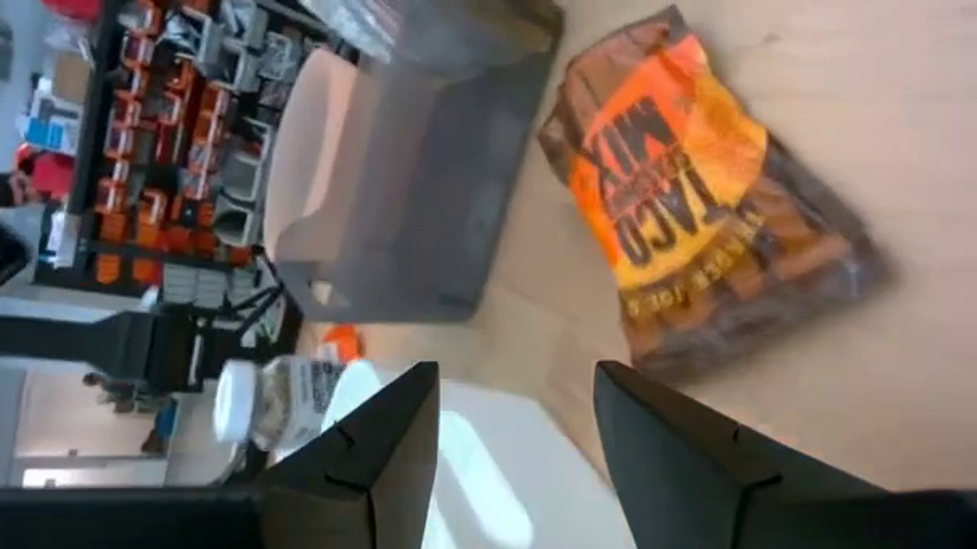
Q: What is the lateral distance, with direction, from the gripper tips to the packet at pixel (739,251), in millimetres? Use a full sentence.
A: To be in line with the packet at pixel (739,251), the fingertips should slide 68 mm to the right.
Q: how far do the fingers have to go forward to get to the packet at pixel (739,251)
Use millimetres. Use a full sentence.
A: The approach-axis offset between the TCP and the packet at pixel (739,251) is 47 mm.
